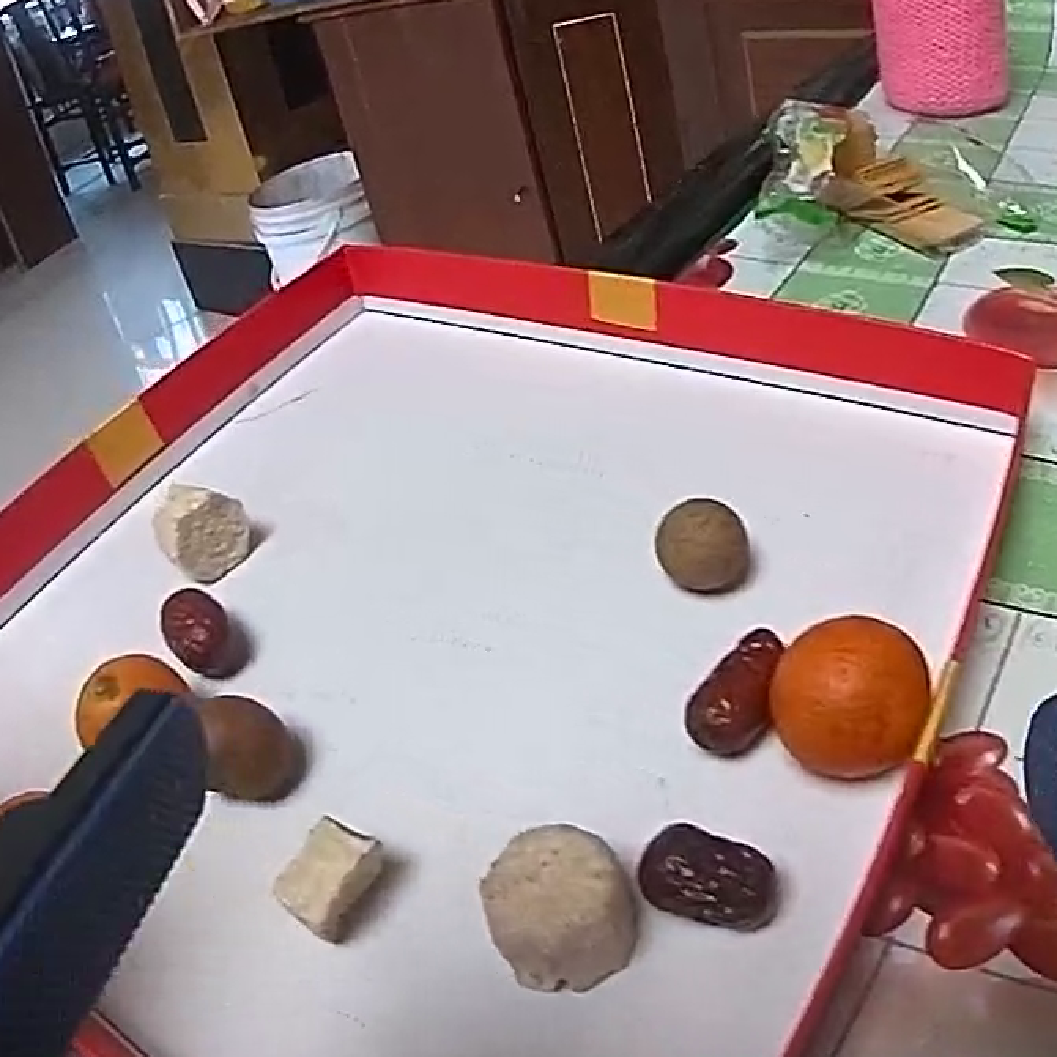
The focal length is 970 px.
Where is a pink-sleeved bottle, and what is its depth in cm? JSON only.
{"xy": [934, 13], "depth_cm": 46.8}
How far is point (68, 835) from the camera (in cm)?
7.3
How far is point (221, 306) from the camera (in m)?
2.306
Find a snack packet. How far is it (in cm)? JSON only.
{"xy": [862, 170], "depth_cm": 40.4}
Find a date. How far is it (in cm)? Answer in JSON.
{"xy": [734, 692], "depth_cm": 19.5}
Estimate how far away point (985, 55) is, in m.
0.480
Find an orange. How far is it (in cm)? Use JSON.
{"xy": [849, 695], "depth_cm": 17.6}
